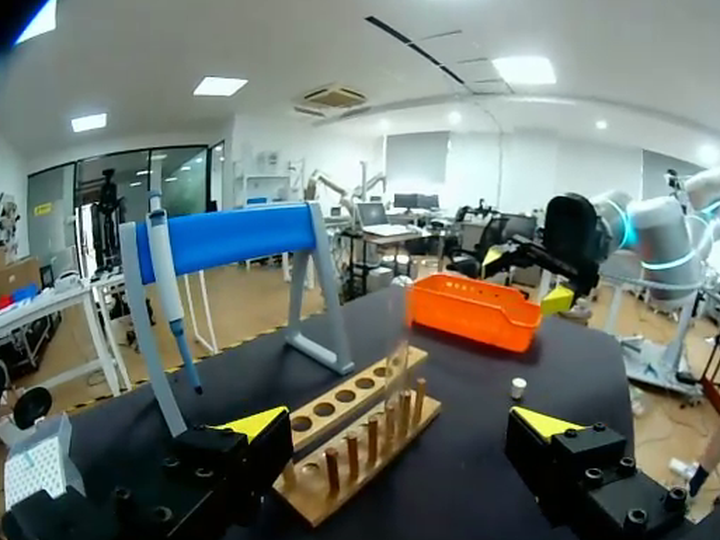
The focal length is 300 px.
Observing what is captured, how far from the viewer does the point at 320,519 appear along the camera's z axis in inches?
8.04

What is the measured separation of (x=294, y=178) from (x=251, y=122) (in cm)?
130.0

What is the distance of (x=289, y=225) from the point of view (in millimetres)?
423

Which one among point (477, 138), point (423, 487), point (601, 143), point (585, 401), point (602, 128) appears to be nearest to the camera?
point (423, 487)

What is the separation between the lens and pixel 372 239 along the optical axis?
7.104ft

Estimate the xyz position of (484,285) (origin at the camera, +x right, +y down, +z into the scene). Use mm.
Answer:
(297, 33, 668)

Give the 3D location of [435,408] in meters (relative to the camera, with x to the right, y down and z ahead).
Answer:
(0.099, 0.186, 0.359)

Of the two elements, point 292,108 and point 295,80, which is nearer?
point 295,80

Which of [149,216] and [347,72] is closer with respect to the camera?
[149,216]

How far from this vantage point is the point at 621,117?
89.61 inches

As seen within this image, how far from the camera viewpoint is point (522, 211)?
4.550 metres

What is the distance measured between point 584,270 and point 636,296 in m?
4.919

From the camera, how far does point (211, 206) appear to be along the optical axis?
211.67 inches

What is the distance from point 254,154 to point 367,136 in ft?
8.662

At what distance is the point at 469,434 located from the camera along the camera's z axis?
32.0cm

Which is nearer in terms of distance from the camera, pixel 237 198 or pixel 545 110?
pixel 545 110

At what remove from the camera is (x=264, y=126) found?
14.833 ft

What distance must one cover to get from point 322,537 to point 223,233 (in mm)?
356

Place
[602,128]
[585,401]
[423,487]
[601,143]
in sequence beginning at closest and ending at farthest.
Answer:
[423,487], [585,401], [602,128], [601,143]

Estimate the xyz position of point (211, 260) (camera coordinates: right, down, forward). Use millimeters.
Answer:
(-184, -16, 336)

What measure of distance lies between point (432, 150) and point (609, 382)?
592.1 cm

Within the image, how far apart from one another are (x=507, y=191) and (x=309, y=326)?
16.695 feet

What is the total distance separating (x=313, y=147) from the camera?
17.266 ft
